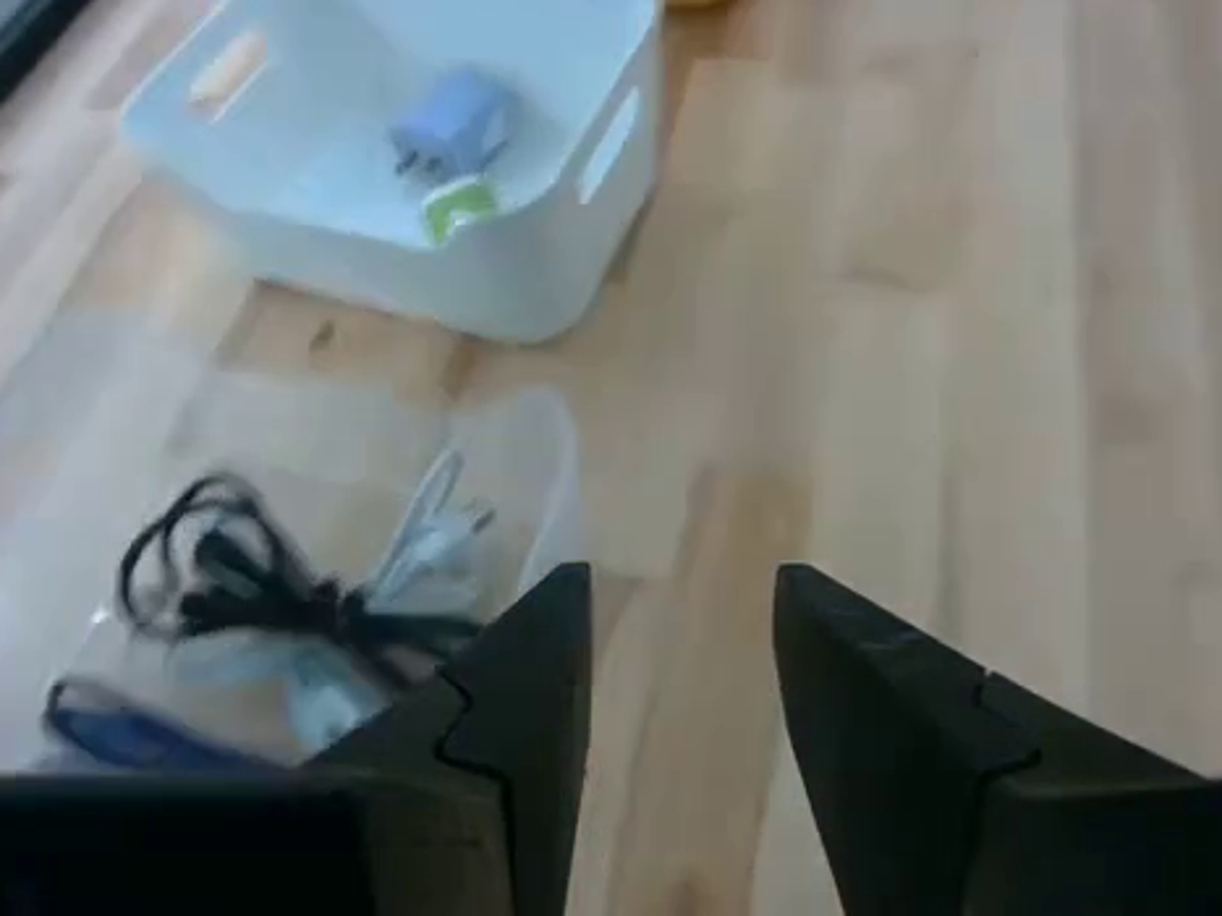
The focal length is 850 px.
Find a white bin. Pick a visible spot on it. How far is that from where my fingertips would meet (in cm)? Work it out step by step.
Where the fingertips would meet: pixel (688, 602), depth ~ 11.0 cm
White bin: pixel (278, 158), depth ~ 39.8 cm
Forward = object depth - fingertip depth = 39.8 - 11.0 = 28.8 cm
Right of the fingertips ~ -16.6 cm
Down from the fingertips ~ -15.9 cm
Distance = sqrt(forward**2 + right**2 + down**2) = sqrt(28.8**2 + (-16.6)**2 + (-15.9)**2) = 36.8 cm
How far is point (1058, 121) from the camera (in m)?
0.386
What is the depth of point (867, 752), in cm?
7.6
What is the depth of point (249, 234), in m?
0.357
